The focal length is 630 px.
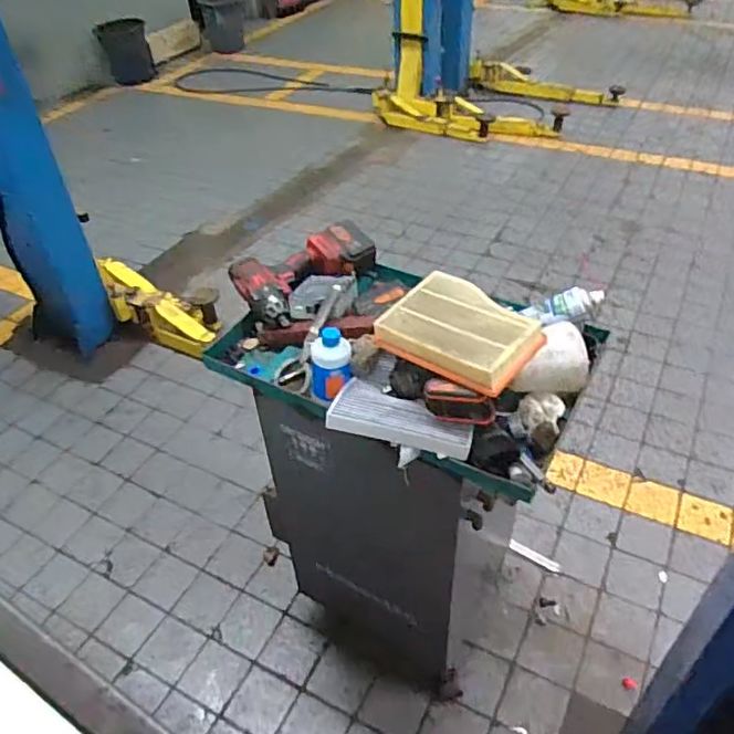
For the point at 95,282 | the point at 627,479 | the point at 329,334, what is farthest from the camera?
the point at 95,282

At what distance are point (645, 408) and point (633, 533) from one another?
0.567 m

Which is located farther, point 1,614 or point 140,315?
point 140,315

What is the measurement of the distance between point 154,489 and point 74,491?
0.269 m

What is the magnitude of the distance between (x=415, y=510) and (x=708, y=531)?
103.2 cm

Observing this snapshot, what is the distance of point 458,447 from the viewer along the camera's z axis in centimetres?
100.1

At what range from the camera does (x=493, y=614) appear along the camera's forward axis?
68.10 inches

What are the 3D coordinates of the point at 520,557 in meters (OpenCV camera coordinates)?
(0.448, 0.558, 1.849)

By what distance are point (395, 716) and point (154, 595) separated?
76.9 cm

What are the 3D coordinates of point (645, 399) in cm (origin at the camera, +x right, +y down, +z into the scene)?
(102.3, 12.0, 232.4)

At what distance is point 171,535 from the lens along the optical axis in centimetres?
198.5

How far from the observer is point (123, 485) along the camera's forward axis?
218.6cm

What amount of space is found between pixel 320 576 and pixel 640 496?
1.078 metres

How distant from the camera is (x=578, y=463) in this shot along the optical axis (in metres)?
2.104

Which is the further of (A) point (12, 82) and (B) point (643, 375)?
(B) point (643, 375)

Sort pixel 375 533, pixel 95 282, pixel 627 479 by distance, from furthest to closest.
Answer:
pixel 95 282 → pixel 627 479 → pixel 375 533

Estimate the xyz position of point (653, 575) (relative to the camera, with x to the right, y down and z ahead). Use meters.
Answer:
(0.821, 0.596, 1.808)

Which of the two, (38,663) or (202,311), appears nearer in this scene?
(38,663)

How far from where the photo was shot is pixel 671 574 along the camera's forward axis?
5.924 feet

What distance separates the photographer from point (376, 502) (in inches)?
57.64

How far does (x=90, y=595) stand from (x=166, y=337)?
3.789ft

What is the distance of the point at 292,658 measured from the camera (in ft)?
5.482

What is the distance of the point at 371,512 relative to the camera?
1475 mm
